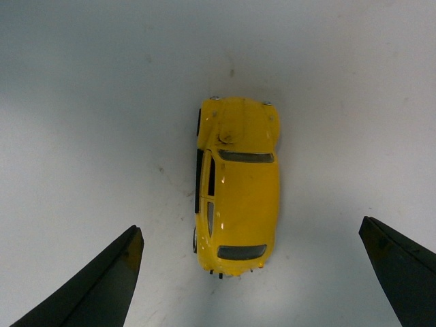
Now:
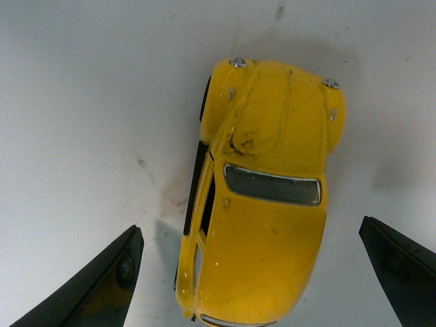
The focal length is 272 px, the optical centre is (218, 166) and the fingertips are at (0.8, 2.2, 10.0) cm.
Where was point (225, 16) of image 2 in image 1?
[201, 77]
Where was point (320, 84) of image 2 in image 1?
[261, 104]
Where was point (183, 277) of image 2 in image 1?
[201, 239]
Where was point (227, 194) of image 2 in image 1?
[222, 161]
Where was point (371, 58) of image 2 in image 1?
[288, 91]
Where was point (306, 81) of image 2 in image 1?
[253, 103]
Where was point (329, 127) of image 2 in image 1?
[270, 125]
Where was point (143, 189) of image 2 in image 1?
[163, 187]
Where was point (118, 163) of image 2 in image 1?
[145, 172]
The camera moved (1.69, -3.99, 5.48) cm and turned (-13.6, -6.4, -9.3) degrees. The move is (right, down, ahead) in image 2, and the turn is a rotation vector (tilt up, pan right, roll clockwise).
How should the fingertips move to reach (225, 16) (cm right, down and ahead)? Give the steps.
Same point in image 1: (201, 77)
Lens distortion: small
With the camera's turn undone = (201, 77) rotated by (13.6, 6.4, 9.3) degrees = (253, -1)
Disparity in x = 253 − 225 = 28 px
Pixels from centre = 253 − 218 = 35 px
Depth = (focal length × move right − pixels from centre × move ahead) ÷ disparity = (272 × 1.69 − 35 × 5.48) ÷ 28 = (459.68 − 191.8) ÷ 28 = 267.88 ÷ 28 = 9.6 cm
Right of the camera = (x − centre x) × depth ÷ focal length = (225 − 218) × 9.6 ÷ 272 = 0.2 cm
Down from the camera = (y − centre y) × depth ÷ focal length = (16 − 166) × 9.6 ÷ 272 = -5.3 cm
From the fingertips = (right, down, depth) − fingertips = (0.2, -5.3, 9.6) − (0.8, 2.2, 10.0) = (-0.6, -7.5, -0.4) cm
Is that point where the fingertips would close? no
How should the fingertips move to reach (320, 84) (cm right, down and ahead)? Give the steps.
Same point in image 1: (261, 104)
Lens distortion: small
With the camera's turn undone = (261, 104) rotated by (13.6, 6.4, 9.3) degrees = (314, 40)
Disparity in y = 40 − 84 = -44 px
Pixels from centre = 40 − 166 = -126 px
Depth = (focal length × move down − pixels from centre × move ahead) ÷ disparity = (272 × (-3.99) − (-126) × 5.48) ÷ (-44) = (-1085.28 − (-690.48)) ÷ (-44) = -394.8 ÷ (-44) = 9.0 cm
Right of the camera = (x − centre x) × depth ÷ focal length = (320 − 218) × 9.0 ÷ 272 = 3.4 cm
Down from the camera = (y − centre y) × depth ÷ focal length = (84 − 166) × 9.0 ÷ 272 = -2.7 cm
From the fingertips = (right, down, depth) − fingertips = (3.4, -2.7, 9.0) − (0.8, 2.2, 10.0) = (2.6, -4.9, -1.0) cm
Is that point where the fingertips would close? no
